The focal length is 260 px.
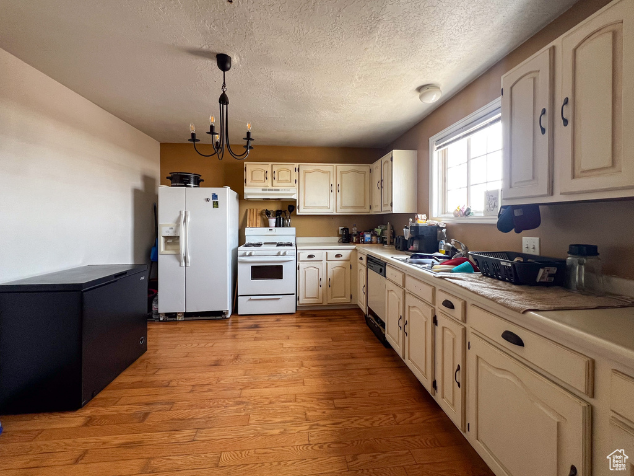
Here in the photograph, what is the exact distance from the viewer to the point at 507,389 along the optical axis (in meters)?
1.04

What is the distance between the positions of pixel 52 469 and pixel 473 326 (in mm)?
2153

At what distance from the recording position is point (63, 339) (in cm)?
166

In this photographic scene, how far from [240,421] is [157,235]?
255cm

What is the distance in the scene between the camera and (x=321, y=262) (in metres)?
3.58

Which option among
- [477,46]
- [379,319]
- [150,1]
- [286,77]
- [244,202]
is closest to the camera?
[150,1]

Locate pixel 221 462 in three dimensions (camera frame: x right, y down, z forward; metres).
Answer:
(-0.48, 1.13, 1.33)

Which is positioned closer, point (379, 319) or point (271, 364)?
point (271, 364)

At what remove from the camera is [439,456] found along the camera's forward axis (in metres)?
1.36

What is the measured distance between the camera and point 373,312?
296 centimetres

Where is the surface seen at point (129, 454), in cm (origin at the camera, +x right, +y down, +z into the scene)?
(-98, 113, 137)

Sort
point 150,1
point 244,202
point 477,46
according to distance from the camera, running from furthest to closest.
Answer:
point 244,202 > point 477,46 > point 150,1

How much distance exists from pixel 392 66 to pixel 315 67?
1.94ft

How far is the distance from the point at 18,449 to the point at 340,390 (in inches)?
71.5

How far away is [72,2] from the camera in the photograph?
1431 mm

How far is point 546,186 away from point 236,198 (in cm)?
345

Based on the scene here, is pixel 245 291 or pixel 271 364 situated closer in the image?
pixel 271 364

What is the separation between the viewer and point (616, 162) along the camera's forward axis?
0.93 meters

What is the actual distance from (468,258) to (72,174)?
11.3 ft

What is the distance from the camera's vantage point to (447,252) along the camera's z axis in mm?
2340

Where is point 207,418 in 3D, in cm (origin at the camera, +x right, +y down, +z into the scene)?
(-68, 111, 163)

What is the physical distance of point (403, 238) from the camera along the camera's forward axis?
9.34 feet

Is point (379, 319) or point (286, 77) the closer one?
point (286, 77)
